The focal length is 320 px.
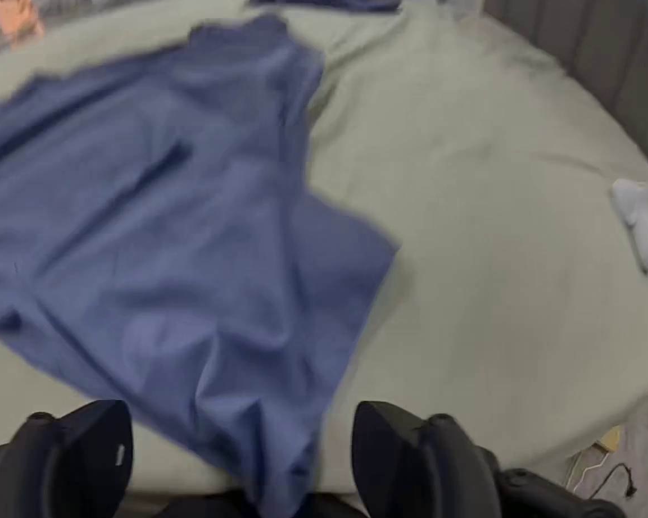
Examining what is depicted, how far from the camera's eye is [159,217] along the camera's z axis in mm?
171

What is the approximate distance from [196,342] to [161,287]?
37mm

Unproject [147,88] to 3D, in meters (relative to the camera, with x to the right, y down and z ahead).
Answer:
(-0.171, -0.182, 0.265)

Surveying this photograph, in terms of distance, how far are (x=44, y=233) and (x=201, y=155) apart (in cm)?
12.5

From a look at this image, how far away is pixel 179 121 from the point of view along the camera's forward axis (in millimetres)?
226

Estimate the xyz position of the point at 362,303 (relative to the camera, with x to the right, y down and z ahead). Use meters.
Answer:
(0.020, 0.022, 0.161)

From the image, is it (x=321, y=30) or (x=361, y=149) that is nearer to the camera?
(x=361, y=149)

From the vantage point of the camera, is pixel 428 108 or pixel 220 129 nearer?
pixel 220 129

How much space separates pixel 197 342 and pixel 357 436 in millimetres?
76

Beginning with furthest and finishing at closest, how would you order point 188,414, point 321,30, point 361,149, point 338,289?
1. point 321,30
2. point 361,149
3. point 338,289
4. point 188,414

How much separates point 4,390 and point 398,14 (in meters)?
0.85

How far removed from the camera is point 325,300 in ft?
0.51

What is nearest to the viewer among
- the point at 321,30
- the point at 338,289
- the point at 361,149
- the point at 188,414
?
the point at 188,414

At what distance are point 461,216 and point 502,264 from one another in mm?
44

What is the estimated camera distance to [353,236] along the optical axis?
17.4 centimetres

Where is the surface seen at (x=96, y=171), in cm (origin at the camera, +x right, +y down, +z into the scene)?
(-17.0, -7.1, 19.6)

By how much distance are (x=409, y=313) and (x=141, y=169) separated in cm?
19.9

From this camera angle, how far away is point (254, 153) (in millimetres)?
206

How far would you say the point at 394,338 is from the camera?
161 mm

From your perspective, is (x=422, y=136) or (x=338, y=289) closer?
(x=338, y=289)

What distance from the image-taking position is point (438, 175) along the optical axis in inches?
9.51

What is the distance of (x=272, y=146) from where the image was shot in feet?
0.69

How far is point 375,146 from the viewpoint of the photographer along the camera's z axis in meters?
0.25
